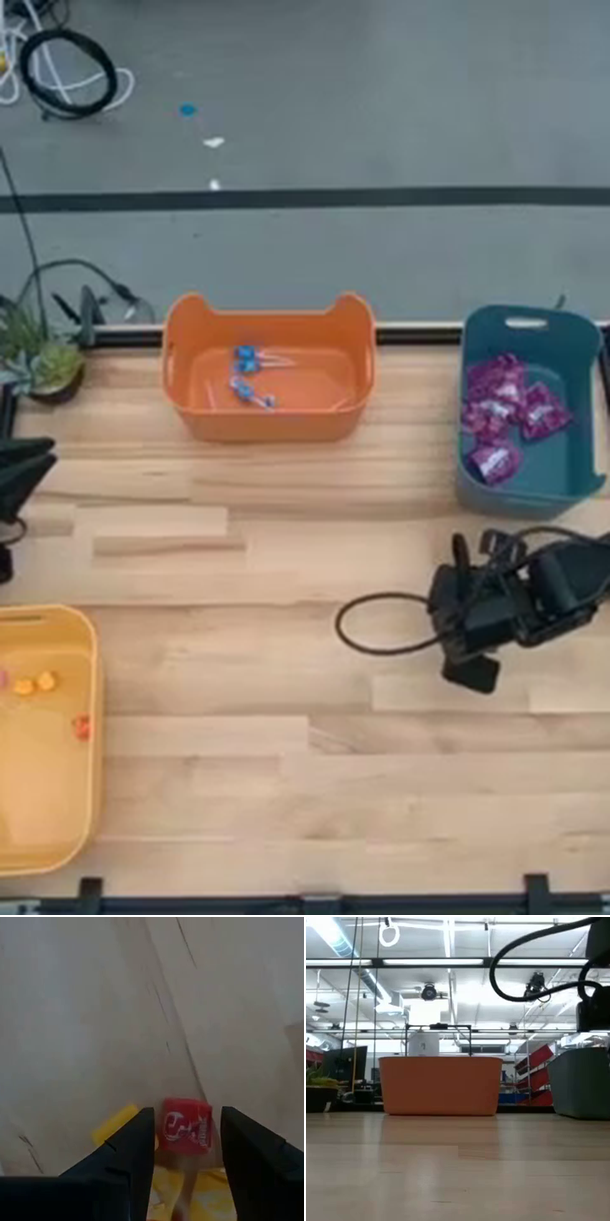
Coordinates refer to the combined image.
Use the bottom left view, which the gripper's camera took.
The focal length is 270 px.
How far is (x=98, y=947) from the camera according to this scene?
4.62 inches

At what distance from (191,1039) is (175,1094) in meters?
0.025

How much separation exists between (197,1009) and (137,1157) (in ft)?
0.245

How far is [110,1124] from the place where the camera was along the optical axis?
0.115 metres

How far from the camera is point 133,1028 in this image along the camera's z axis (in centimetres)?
11.8

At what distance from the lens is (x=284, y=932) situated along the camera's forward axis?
0.406 ft

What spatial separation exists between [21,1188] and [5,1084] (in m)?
0.090

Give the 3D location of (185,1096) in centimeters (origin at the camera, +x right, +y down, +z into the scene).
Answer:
(1.5, 1.2, 11.9)

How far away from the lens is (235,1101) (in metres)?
0.121

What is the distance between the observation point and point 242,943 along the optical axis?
0.122m

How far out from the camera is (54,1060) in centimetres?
11.5

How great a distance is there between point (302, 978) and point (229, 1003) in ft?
0.121

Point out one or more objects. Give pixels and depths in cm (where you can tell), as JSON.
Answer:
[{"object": "red wrapped candy", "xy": [186, 1127], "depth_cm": 11.1}, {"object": "yellow candy", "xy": [117, 1125]}]

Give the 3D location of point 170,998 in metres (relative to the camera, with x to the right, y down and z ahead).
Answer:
(0.008, -0.031, 0.119)

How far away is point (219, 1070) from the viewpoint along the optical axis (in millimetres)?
121
